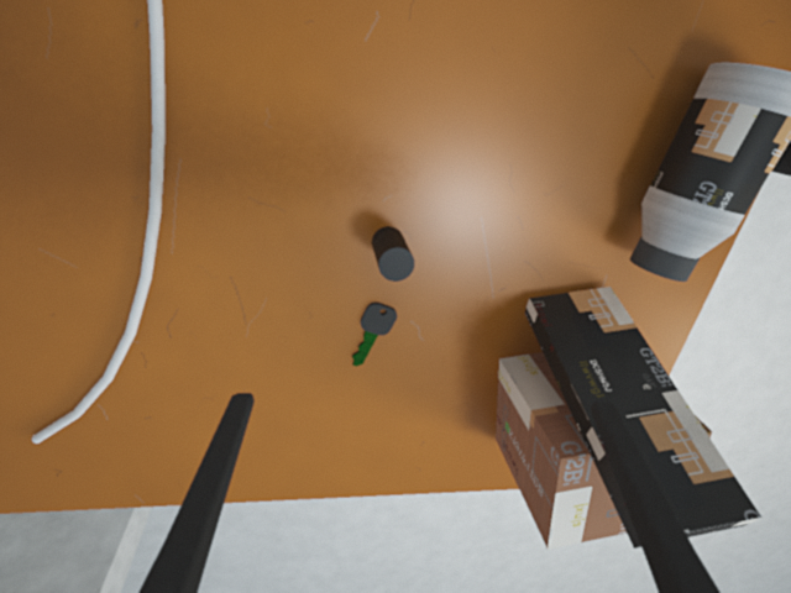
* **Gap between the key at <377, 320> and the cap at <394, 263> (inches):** 1.1 inches
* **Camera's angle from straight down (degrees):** 29°
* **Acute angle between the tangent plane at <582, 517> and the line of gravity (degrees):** 90°
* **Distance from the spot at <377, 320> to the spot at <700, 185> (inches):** 6.7 inches
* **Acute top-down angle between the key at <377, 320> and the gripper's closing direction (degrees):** 65°
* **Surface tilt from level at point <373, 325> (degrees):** 1°
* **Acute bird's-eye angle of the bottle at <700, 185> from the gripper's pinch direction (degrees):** 77°
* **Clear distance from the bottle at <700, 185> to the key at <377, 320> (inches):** 5.2 inches
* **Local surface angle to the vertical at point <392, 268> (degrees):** 90°
